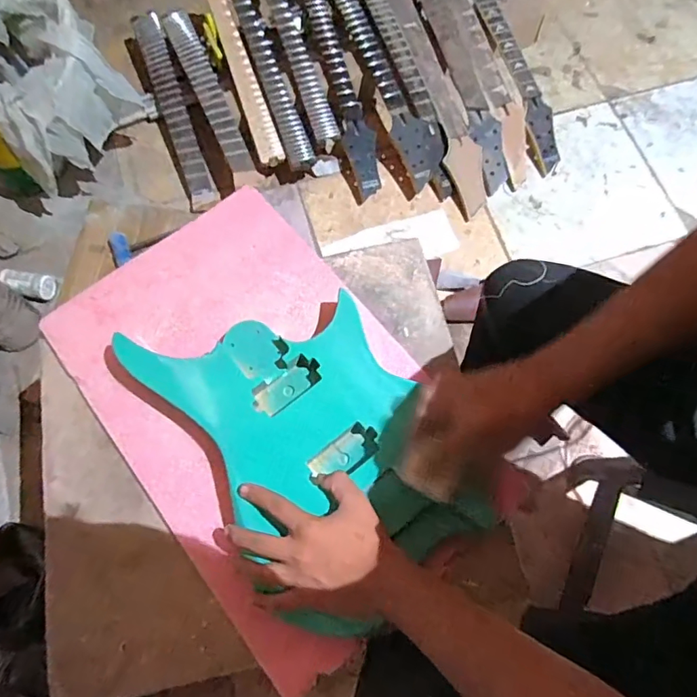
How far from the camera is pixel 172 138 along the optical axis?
1.172 metres

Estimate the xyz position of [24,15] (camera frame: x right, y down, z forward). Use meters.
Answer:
(-0.608, -0.622, 0.944)

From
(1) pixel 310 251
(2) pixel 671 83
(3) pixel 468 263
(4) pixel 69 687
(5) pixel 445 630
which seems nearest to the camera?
(5) pixel 445 630

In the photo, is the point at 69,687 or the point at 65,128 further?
the point at 65,128

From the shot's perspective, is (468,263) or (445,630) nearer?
(445,630)

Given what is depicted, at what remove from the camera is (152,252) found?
0.656m

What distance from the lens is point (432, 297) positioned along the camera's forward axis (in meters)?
0.639

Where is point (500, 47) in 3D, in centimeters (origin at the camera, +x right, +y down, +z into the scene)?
(35.0, -69.7, 121.4)

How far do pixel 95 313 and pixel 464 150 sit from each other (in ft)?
2.880

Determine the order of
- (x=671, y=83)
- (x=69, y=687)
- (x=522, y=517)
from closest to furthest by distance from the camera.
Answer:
1. (x=69, y=687)
2. (x=522, y=517)
3. (x=671, y=83)

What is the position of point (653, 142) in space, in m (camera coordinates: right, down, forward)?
(0.713, -0.480, 1.225)

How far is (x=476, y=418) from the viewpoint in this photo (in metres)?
0.464

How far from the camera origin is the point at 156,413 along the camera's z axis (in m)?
0.570

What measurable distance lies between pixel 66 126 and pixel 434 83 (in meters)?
0.783

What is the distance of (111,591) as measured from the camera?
51.5cm

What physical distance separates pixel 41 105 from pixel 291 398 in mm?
815

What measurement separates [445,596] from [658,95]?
53.56 inches

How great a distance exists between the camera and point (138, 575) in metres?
0.524

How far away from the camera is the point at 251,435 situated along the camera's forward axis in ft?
1.737

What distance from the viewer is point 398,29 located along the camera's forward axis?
47.72 inches

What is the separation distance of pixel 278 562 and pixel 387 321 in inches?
12.07

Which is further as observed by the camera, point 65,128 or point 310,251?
point 65,128

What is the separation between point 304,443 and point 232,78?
3.198ft
